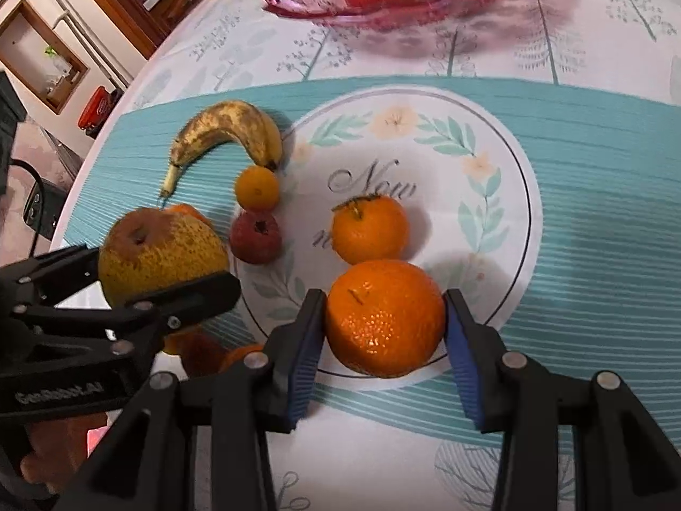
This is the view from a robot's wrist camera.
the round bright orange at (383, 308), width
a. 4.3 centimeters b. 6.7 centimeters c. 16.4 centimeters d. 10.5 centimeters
a.
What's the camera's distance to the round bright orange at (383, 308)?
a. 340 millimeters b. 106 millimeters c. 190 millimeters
b.
